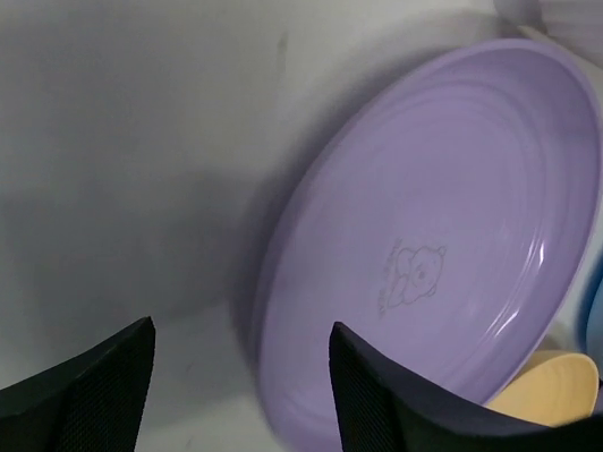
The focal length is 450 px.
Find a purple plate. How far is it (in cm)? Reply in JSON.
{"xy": [433, 231], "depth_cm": 19.7}
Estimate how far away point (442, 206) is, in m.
0.193
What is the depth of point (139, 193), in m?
0.133
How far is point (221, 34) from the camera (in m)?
0.125
